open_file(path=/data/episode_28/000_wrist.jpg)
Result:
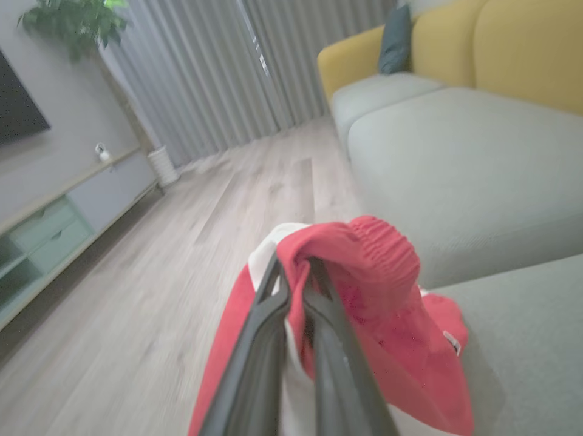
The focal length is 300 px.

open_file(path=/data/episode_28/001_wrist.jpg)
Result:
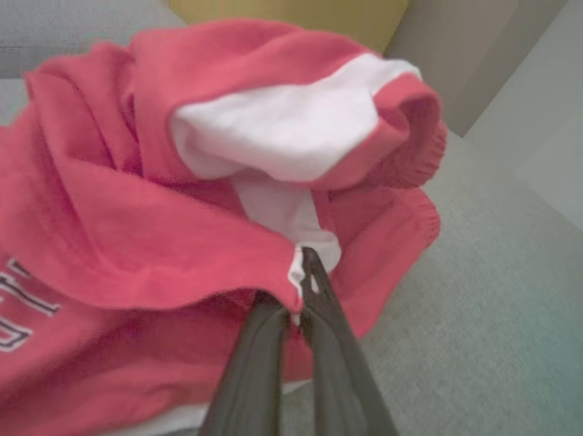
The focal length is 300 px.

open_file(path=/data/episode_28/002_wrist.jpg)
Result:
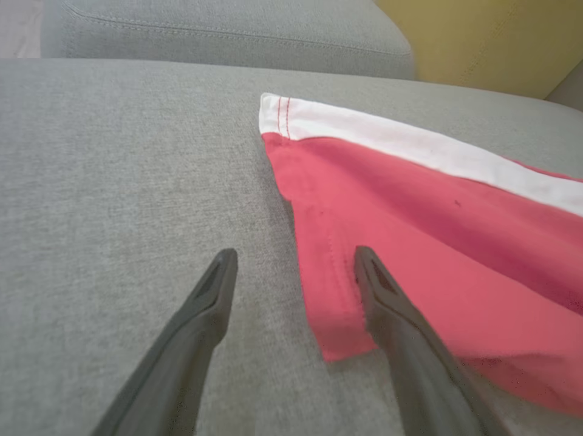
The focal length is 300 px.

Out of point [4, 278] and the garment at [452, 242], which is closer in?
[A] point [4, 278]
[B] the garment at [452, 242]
[A]
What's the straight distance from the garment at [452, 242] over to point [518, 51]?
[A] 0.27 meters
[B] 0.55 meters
[B]
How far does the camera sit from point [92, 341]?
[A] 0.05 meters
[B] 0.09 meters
[B]
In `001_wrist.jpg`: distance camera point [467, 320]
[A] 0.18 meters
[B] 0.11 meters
[A]
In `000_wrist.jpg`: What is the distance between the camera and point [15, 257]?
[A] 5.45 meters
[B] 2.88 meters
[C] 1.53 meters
[C]
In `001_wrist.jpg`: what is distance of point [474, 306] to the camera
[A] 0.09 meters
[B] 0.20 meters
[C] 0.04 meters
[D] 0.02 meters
[B]
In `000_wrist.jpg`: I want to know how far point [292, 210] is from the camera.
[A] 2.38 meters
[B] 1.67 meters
[B]
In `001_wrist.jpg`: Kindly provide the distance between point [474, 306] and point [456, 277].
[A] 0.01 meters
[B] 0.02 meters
[B]
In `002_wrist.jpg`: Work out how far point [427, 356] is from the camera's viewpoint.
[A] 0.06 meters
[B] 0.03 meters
[A]
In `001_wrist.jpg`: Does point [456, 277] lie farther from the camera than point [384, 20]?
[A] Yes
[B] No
[B]
